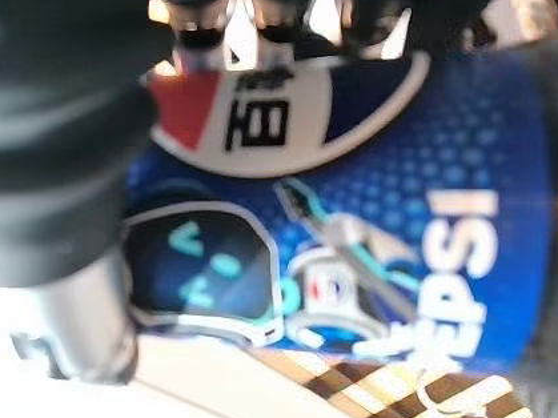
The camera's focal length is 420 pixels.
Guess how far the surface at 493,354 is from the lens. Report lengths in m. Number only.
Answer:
0.099
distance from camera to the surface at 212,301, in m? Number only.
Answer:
0.097
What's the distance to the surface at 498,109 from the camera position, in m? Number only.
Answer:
0.098
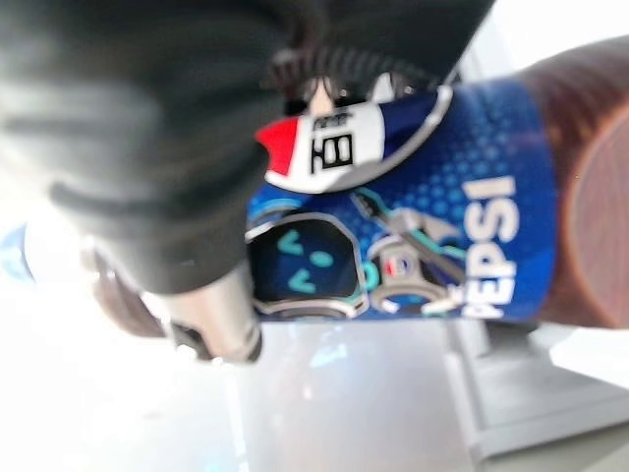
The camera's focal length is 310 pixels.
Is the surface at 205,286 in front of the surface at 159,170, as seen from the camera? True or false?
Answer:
False
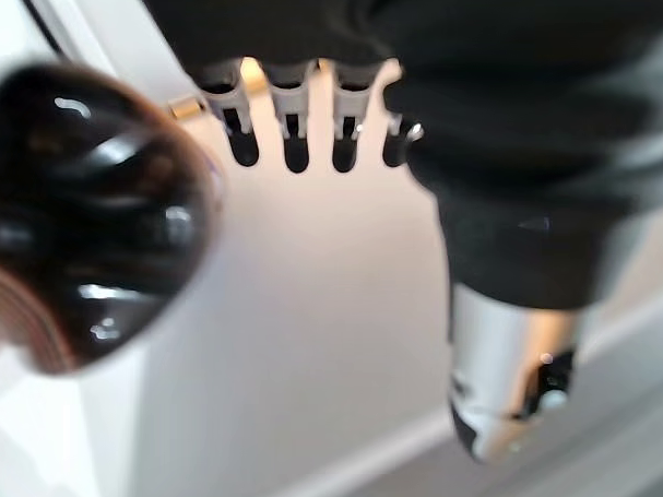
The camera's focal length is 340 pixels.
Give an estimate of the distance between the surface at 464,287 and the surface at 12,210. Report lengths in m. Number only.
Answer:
0.143
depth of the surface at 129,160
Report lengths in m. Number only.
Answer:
0.132
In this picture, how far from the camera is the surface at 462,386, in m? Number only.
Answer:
0.077
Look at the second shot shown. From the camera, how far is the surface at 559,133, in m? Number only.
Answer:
0.069
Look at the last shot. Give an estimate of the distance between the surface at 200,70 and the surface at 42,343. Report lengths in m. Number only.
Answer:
0.108
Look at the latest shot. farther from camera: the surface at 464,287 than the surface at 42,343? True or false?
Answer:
False
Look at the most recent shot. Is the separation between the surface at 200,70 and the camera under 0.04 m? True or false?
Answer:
False
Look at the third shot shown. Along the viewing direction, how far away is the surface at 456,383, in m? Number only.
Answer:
0.080
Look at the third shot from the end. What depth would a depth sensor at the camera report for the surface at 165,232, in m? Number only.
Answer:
0.095
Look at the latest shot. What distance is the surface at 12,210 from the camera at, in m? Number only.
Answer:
0.116
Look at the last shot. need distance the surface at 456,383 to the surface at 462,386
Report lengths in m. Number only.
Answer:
0.003
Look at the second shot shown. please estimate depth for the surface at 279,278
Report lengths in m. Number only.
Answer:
0.087
